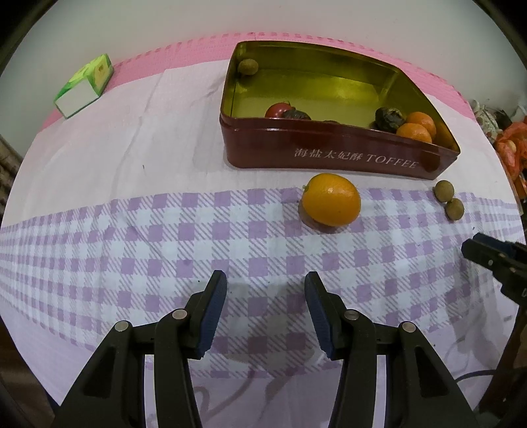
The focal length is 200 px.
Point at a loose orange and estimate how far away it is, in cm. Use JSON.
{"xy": [331, 200], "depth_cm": 12.2}
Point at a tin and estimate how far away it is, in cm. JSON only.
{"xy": [329, 158], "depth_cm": 14.9}
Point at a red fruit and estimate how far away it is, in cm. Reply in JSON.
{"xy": [278, 110], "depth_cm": 15.5}
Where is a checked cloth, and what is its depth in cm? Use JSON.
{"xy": [165, 250], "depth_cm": 13.5}
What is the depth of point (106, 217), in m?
0.143
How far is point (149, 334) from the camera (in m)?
0.065
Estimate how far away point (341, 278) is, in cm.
13.2
